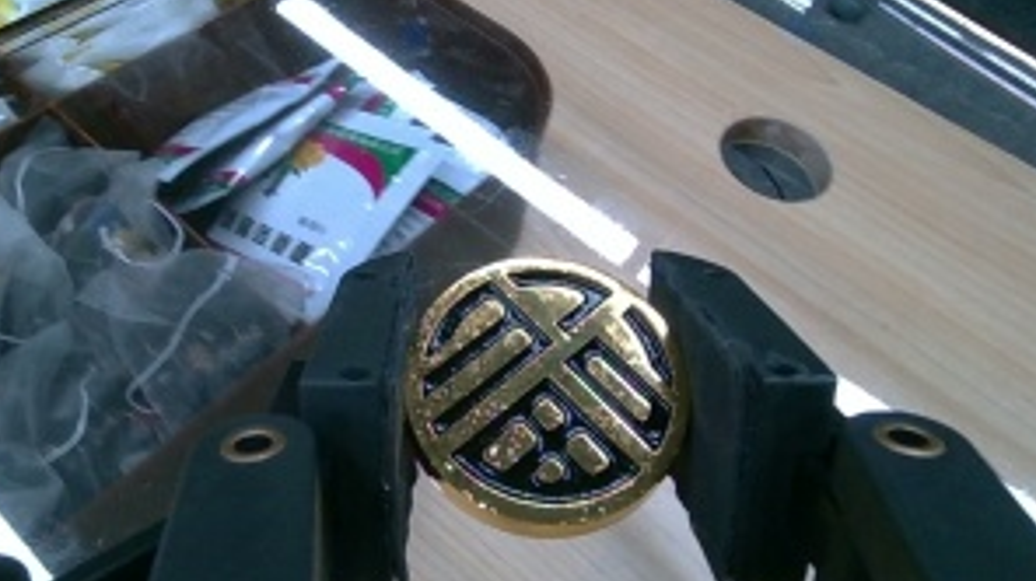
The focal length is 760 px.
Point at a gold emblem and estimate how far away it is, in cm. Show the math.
Position in the image: (544, 404)
Opposite edges: (547, 260), (547, 533)
Apparent size = 533 − 260 = 273 px
Actual size ≈ 3.1 cm
Depth = focal length × actual size ÷ apparent size = 760 × 3.1 ÷ 273 = 8.6 cm
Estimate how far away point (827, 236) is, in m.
0.310
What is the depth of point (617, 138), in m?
0.333
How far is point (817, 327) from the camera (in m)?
0.284
